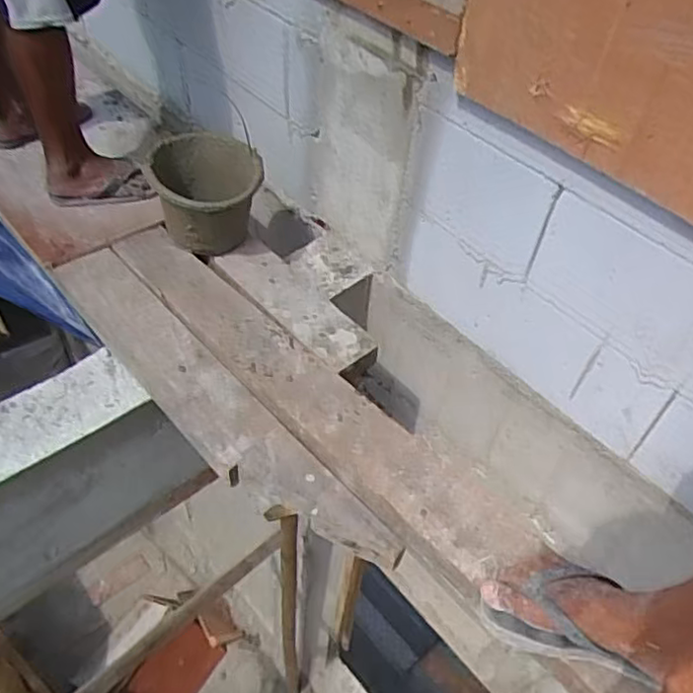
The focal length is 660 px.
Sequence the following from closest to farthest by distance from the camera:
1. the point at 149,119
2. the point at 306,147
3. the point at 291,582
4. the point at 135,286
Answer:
1. the point at 135,286
2. the point at 306,147
3. the point at 149,119
4. the point at 291,582

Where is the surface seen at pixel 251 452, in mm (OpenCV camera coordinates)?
(-145, 161, 1004)

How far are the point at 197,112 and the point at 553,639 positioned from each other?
1324 mm

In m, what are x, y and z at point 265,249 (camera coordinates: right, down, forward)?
(-0.158, -0.188, 1.279)

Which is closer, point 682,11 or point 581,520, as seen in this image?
point 682,11

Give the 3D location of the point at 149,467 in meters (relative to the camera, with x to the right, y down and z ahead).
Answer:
(-0.379, 0.233, 1.270)

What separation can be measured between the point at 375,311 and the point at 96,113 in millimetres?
803

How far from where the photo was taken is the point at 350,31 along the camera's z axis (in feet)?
3.57

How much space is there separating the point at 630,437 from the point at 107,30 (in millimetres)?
1489

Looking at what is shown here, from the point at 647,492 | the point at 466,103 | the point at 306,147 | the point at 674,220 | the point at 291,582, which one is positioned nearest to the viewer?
the point at 674,220

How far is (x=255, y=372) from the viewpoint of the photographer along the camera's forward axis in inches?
41.83

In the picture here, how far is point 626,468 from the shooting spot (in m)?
1.10

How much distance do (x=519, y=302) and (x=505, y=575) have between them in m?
0.48

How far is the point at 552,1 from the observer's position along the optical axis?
0.82 m

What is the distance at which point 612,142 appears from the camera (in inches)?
32.82

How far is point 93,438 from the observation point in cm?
109.2

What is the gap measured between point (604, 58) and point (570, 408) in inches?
22.20

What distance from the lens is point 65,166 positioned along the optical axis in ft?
4.21

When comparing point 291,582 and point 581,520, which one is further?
point 291,582

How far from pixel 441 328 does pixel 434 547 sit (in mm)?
527

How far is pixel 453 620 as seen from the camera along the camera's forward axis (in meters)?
1.82

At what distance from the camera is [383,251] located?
131.2cm

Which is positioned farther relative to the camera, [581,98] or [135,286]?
[135,286]
